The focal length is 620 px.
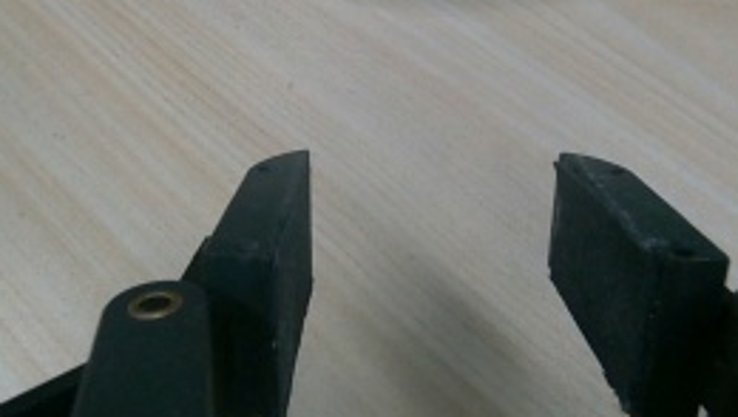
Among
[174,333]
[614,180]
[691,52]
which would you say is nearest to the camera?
[174,333]

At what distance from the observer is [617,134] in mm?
146

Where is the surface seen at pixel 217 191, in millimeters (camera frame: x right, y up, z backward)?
(-36, 4, -146)

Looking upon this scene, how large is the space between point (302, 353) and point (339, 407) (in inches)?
0.52

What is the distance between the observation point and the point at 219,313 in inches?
2.85

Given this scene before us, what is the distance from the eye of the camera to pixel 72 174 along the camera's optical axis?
0.15 metres

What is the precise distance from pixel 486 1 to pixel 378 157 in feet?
0.18

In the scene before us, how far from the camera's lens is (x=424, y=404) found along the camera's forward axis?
0.12 metres

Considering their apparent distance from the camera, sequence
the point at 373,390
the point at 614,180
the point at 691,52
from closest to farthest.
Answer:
the point at 614,180 → the point at 373,390 → the point at 691,52

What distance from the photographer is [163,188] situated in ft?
0.48

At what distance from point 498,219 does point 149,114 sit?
0.295 ft

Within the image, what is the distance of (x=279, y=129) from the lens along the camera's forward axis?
0.497 feet

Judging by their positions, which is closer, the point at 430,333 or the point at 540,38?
the point at 430,333

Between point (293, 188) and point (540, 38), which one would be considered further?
point (540, 38)

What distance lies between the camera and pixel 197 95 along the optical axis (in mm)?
157

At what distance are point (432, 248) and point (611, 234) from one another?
0.06 metres

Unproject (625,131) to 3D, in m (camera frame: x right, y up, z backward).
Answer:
(0.062, 0.018, -0.146)

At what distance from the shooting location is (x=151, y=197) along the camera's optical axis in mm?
146

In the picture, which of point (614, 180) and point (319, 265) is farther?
point (319, 265)

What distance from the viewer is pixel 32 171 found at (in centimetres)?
15.1

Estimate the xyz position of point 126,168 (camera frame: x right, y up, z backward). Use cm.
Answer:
(-5.9, 1.0, -15.0)

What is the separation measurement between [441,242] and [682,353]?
70 mm

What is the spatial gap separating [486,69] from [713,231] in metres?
0.07
